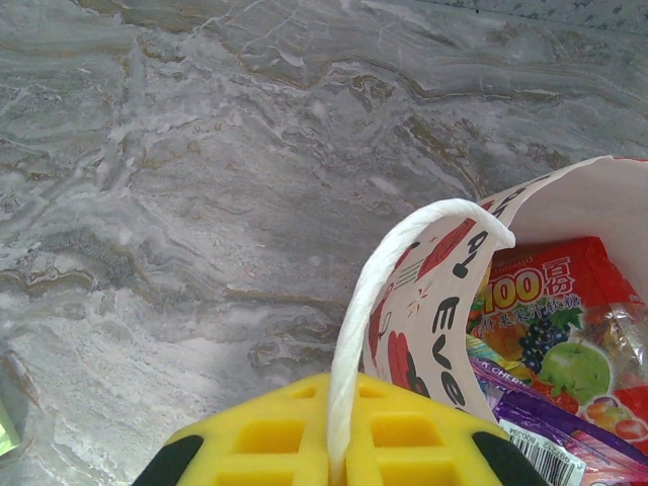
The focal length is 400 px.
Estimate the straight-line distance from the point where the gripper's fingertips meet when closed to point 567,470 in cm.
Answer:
13.4

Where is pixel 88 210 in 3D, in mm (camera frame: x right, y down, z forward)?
(-222, -31, 365)

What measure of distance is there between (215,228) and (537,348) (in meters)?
0.287

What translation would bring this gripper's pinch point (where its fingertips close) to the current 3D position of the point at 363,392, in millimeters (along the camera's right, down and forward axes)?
(6, -5, -13)

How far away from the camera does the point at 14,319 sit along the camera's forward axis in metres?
0.330

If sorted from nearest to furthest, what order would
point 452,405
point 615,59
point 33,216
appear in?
point 452,405
point 33,216
point 615,59

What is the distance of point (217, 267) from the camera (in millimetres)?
372

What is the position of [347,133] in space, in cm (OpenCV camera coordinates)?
(2.1, -12.1, 43.7)

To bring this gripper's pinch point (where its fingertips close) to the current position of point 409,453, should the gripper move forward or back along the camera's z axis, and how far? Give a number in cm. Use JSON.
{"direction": "back", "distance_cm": 3.5}

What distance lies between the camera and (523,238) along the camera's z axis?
27.9 centimetres

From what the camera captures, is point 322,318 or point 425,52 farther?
point 425,52

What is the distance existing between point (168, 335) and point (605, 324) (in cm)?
33.0

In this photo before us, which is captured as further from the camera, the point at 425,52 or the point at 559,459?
the point at 425,52

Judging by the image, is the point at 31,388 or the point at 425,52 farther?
the point at 425,52

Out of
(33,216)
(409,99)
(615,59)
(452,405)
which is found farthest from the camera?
(615,59)

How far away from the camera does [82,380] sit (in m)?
0.327

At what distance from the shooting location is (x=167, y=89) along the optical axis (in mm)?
412

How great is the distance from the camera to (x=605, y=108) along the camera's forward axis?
51.9 cm

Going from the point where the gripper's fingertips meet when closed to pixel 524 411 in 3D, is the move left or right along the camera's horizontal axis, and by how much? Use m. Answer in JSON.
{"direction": "right", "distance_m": 0.088}

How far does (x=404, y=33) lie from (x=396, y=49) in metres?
0.028

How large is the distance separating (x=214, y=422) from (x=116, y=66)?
45.1cm

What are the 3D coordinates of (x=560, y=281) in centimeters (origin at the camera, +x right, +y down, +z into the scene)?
(15.5, 2.6, 26.4)

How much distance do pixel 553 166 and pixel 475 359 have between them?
1.199 feet

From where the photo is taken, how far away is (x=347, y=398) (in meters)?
0.063

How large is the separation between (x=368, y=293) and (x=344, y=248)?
1.107 ft

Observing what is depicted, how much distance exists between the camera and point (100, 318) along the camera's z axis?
0.342 m

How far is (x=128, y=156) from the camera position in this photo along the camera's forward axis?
1.263 ft
